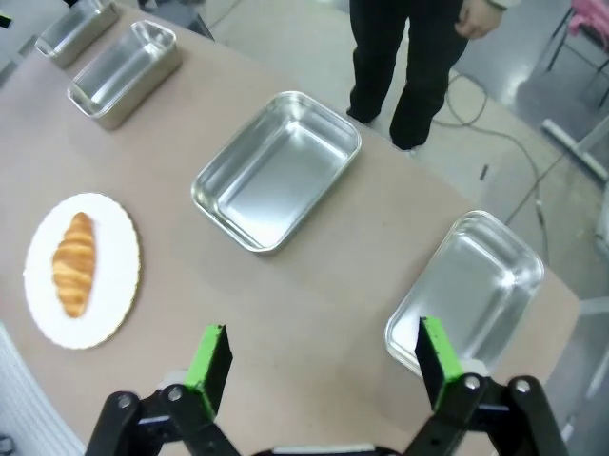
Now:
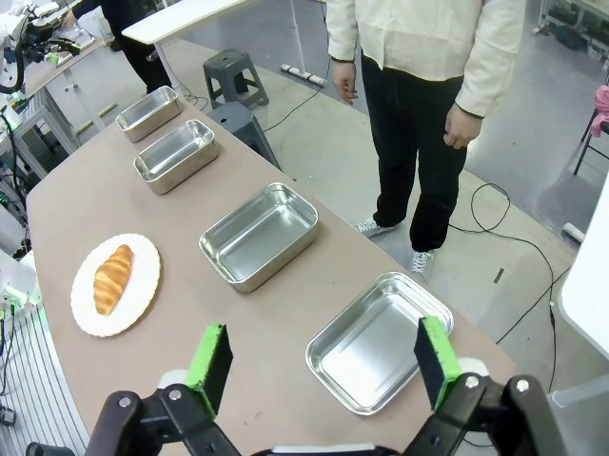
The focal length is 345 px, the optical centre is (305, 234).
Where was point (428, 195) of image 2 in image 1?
[419, 89]
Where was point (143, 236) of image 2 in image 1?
[101, 194]
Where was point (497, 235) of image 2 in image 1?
[477, 129]
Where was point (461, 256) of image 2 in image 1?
[443, 151]
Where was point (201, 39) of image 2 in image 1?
out of view
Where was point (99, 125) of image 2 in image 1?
[21, 61]
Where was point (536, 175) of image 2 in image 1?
[511, 68]
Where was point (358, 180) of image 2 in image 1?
[320, 73]
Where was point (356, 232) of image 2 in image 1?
[399, 153]
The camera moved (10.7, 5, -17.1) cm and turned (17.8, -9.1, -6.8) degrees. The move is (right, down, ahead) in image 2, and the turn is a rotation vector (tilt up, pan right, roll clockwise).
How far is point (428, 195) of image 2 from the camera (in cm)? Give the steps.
Match in image 1: (419, 89)
Lens distortion: too large to triangulate
Depth by eye ≈ 115.0 cm
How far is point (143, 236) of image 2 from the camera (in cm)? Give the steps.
Match in image 1: (101, 194)
Lens distortion: too large to triangulate
Depth by eye ≈ 66.3 cm
